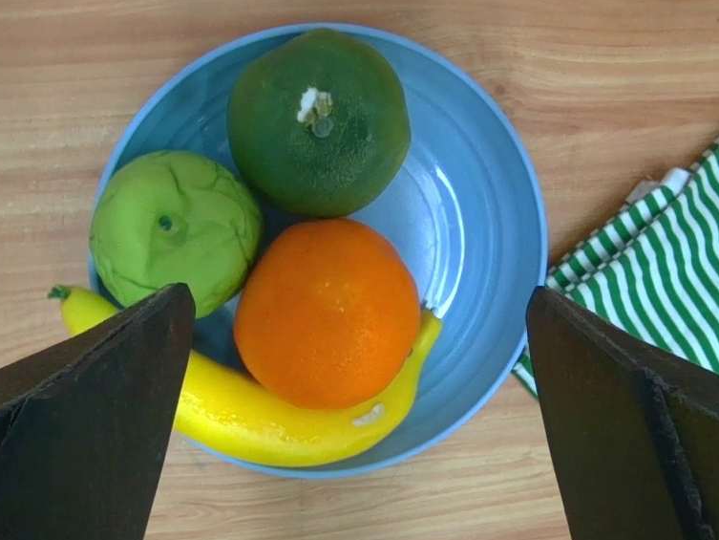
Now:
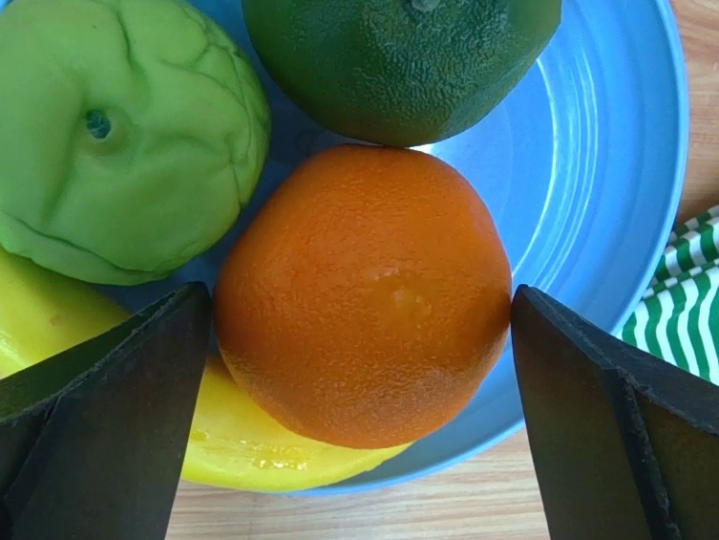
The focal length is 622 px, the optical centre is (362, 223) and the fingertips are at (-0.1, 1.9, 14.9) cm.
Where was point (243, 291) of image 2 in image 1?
[250, 314]
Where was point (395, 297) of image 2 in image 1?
[333, 297]
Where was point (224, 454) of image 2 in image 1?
[260, 432]
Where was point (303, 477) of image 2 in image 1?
[321, 449]
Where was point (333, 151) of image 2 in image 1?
[293, 225]
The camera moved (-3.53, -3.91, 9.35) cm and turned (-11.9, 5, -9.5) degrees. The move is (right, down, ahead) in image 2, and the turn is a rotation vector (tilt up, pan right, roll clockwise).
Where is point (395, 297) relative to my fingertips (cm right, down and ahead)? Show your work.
Match in image 1: (333, 297)
Lens distortion: small
With the camera's turn undone = (333, 297) rotated by (11.9, -5, 9.5) degrees = (277, 158)
Shift in y = 158 - 297 = -139 px
Pixels from centre = 158 - 223 = -65 px
Depth = (focal length * move down - pixels from centre * move ahead) / shift = (622 * (-3.91) - (-65) * 9.35) / (-139) = (-2432.02 - (-607.75)) / (-139) = -1824.27 / (-139) = 13.1 cm
Right of the camera = (x - centre x) * depth / focal length = (395 - 362) * 13.1 / 622 = 0.7 cm
Down from the camera = (y - centre y) * depth / focal length = (297 - 223) * 13.1 / 622 = 1.6 cm
Offset = (right, down, depth) - fingertips = (0.7, 1.6, 13.1) - (-0.1, 1.9, 14.9) = (0.8, -0.3, -1.8) cm
Is that point where the fingertips would close? maybe
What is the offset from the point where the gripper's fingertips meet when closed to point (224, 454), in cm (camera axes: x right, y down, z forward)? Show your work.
Match in image 1: (260, 432)
Lens distortion: small
With the camera's turn undone = (260, 432) rotated by (11.9, -5, 9.5) degrees = (187, 276)
Shift in y = 276 - 454 = -178 px
Pixels from centre = 276 - 223 = 53 px
Depth = (focal length * move down - pixels from centre * move ahead) / shift = (622 * (-3.91) - 53 * 9.35) / (-178) = (-2432.02 - 495.55) / (-178) = -2927.57 / (-178) = 16.4 cm
Right of the camera = (x - centre x) * depth / focal length = (224 - 362) * 16.4 / 622 = -3.6 cm
Down from the camera = (y - centre y) * depth / focal length = (454 - 223) * 16.4 / 622 = 6.1 cm
Offset = (right, down, depth) - fingertips = (-3.6, 6.1, 16.4) - (-0.1, 1.9, 14.9) = (-3.5, 4.2, 1.5) cm
Is that point where the fingertips would close? no
